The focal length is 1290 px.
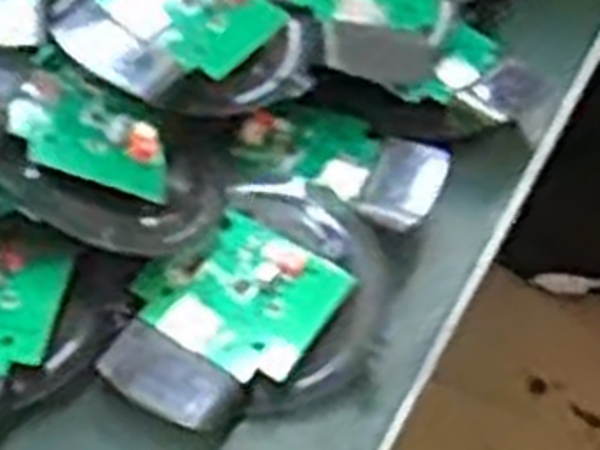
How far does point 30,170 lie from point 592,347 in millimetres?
1118

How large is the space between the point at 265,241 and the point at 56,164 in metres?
0.078

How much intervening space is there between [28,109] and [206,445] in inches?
4.75

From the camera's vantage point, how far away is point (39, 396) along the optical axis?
16.13 inches

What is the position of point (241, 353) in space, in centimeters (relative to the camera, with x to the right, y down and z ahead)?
(-1.9, 4.1, 41.3)

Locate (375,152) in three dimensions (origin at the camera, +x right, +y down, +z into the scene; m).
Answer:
(0.026, -0.026, 0.482)

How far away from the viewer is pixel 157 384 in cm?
39.9

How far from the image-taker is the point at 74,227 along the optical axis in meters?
0.395

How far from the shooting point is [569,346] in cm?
141.8

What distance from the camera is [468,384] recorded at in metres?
1.332

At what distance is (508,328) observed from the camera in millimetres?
1394

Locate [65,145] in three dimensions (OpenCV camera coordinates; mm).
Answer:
(-74, -25, 402)

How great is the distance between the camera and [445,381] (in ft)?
4.372

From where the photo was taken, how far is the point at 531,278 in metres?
1.409

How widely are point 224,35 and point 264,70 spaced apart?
3.4cm

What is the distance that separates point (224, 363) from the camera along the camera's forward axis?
0.410 m
